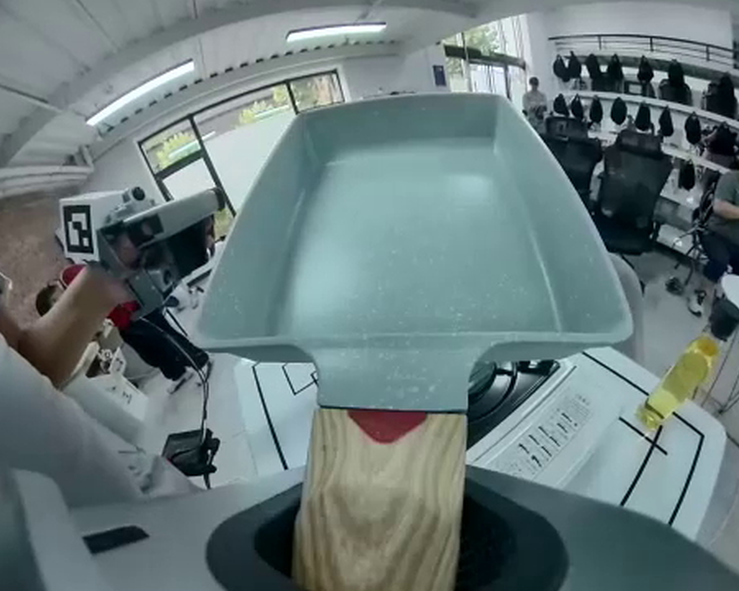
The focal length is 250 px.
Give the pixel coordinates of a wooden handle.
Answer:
(373, 544)

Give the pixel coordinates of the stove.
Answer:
(518, 386)

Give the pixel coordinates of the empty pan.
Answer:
[419, 232]

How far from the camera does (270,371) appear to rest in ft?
1.68

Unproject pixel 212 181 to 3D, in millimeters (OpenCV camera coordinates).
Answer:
(-2667, -2021, 3857)

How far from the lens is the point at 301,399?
430 mm

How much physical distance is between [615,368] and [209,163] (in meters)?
5.17

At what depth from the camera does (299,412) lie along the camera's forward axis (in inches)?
15.95

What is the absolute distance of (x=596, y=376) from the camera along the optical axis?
0.29 m

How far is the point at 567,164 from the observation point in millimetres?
1439

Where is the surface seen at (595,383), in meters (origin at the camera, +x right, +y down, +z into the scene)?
(0.347, 0.122, 0.279)

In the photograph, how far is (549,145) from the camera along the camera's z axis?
146.5 centimetres

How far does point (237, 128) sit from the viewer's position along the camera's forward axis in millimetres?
3672

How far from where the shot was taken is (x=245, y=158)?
3944 millimetres
